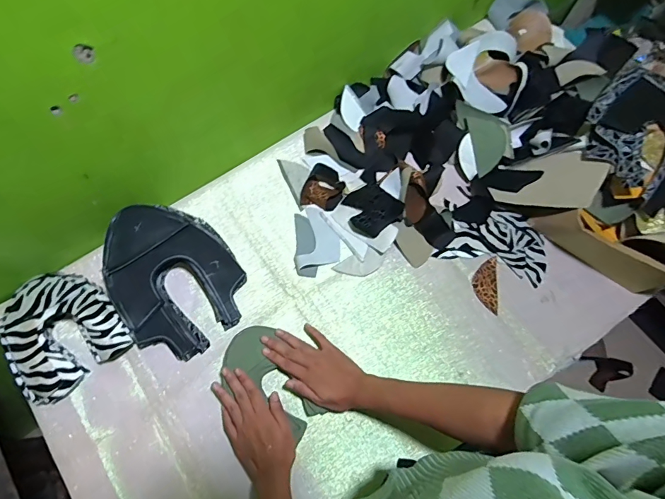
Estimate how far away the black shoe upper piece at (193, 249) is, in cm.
64.5
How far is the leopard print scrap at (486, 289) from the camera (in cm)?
68.7
